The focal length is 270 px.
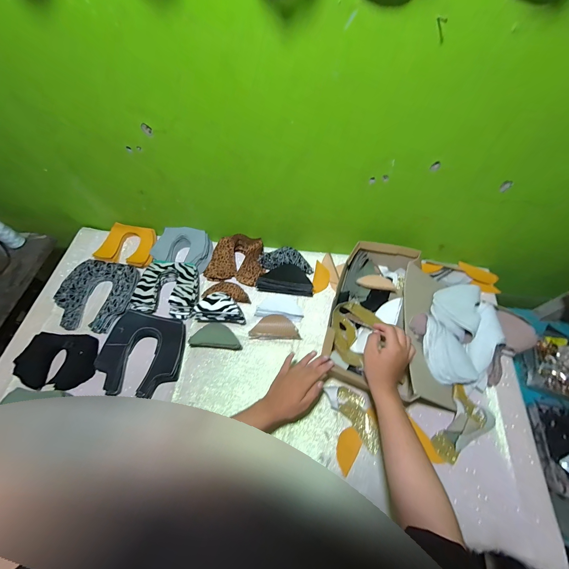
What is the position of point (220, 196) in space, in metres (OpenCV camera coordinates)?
(-0.158, -0.216, 0.671)

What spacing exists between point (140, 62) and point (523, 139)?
646 mm

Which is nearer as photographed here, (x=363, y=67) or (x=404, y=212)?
(x=363, y=67)

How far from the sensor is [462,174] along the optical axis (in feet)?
1.689

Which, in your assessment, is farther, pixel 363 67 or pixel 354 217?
pixel 354 217

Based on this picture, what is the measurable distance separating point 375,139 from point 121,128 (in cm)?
48.9

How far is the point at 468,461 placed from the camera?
1.778 feet

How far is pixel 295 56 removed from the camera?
1.303 feet

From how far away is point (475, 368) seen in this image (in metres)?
0.593

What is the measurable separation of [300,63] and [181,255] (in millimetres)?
557

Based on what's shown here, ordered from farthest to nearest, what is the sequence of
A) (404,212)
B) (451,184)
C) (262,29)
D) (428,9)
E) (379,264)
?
(379,264) > (404,212) > (451,184) > (262,29) > (428,9)

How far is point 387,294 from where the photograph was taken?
70.8 centimetres

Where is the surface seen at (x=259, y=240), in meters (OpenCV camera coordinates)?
(-0.070, -0.123, 0.754)

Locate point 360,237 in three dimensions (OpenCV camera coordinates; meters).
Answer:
(0.197, -0.121, 0.708)

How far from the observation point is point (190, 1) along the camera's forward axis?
360mm

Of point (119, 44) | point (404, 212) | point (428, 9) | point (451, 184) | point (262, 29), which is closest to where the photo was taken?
point (428, 9)

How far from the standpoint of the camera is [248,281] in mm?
736

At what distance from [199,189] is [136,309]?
331mm

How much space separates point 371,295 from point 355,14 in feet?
1.763

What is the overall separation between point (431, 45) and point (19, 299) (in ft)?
3.458

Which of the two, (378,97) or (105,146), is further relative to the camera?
(105,146)

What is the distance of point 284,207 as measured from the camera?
0.672 meters

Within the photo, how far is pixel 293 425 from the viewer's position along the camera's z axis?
58.0cm
